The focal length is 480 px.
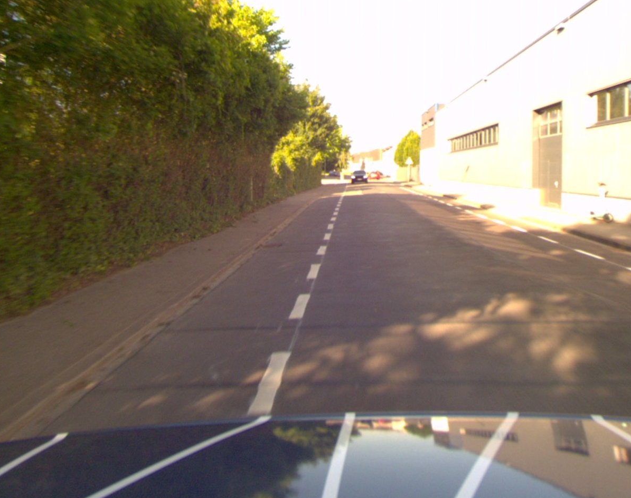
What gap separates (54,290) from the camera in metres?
6.52

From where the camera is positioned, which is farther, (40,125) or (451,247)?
(451,247)

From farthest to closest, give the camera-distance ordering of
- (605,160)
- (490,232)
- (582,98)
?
(582,98) → (605,160) → (490,232)

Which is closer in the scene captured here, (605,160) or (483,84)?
(605,160)

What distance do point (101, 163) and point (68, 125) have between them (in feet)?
3.58

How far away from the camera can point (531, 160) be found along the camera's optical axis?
2071 cm

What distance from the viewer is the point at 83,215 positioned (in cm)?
679

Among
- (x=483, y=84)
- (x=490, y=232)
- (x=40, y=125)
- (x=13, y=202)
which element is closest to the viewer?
(x=13, y=202)

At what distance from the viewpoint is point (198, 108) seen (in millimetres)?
8570

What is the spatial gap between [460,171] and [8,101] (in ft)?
111

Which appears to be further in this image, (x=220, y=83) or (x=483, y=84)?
(x=483, y=84)

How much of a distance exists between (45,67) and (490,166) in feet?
85.8

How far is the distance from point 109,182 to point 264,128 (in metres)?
6.66

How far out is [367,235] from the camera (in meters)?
12.2

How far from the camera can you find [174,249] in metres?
10.1

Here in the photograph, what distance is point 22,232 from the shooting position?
5.66 metres

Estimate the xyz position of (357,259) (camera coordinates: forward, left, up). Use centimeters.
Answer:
(900, -80, -16)

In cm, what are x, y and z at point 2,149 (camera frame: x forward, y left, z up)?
(527, 330, 109)

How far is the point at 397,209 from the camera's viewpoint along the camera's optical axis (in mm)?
16622

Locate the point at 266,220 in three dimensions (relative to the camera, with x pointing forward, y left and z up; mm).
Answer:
(15991, 1541, 1002)

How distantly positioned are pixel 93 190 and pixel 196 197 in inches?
196

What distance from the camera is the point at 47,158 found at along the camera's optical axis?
19.9ft

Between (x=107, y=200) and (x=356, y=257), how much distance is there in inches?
172
